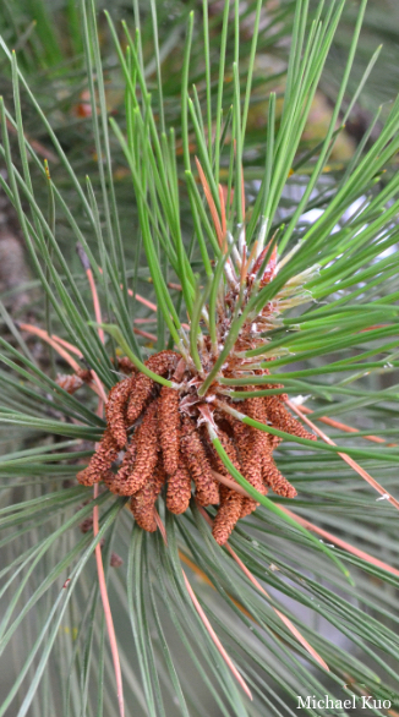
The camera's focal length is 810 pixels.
Seen from the camera, the male pollen cone seen at <145, 452> lies at a depth of 8.0 inches.
Along the camera's viewing axis, the point at <345, 318> is 7.1 inches out.
The distance from the camera to the point at <156, 445> is 8.1 inches.
The image puts the point at <191, 398> at a depth of 8.2 inches.
